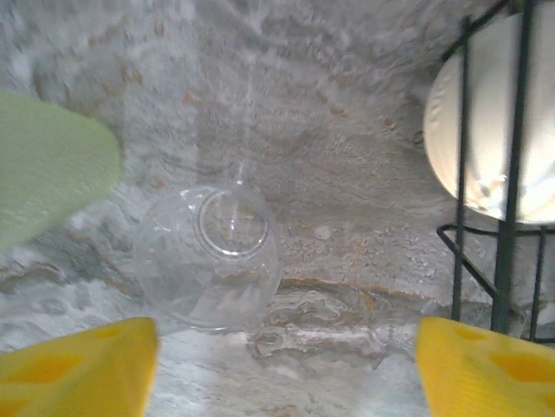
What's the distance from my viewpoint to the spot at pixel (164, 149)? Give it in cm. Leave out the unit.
23.2

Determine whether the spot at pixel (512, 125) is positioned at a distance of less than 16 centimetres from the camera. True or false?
True

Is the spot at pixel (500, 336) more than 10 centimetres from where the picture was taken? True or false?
False

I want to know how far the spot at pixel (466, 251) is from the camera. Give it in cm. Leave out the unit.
23.8

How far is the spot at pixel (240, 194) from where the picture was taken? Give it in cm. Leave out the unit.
23.6

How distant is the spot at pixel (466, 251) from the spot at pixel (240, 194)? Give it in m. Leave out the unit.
0.164

